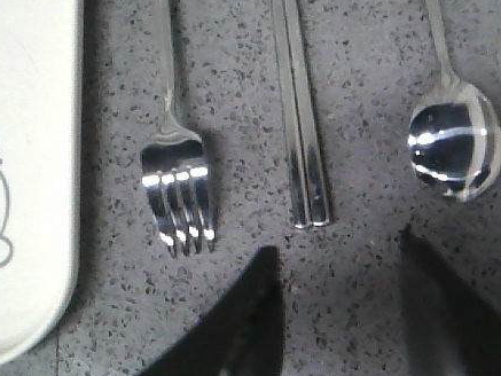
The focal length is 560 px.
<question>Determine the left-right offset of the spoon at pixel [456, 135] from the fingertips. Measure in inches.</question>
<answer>1.7 inches right</answer>
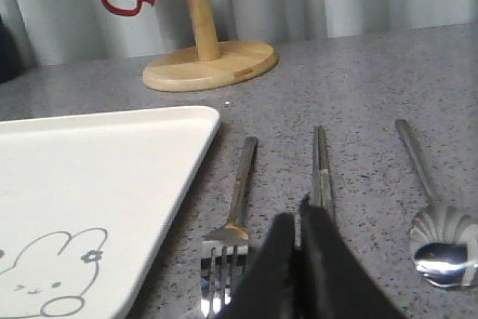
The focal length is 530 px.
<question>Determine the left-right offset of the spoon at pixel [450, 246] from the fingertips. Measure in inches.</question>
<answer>2.8 inches right</answer>
